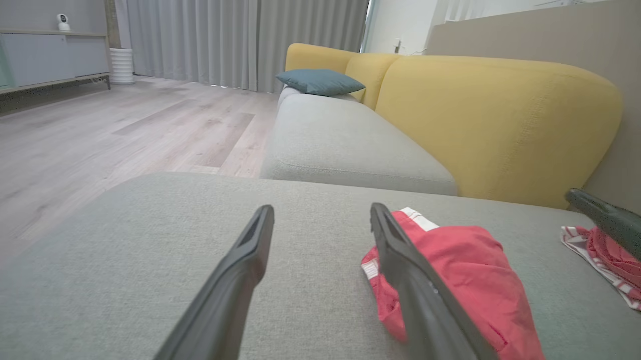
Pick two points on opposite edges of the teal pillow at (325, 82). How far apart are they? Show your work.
Real size ≈ 54.7 cm
Edge pixels: (283, 82), (359, 82)
Size in pixels = 359 - 283 = 76 px
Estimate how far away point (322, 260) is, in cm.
27.8
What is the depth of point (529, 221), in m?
0.44
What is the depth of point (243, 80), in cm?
340.0
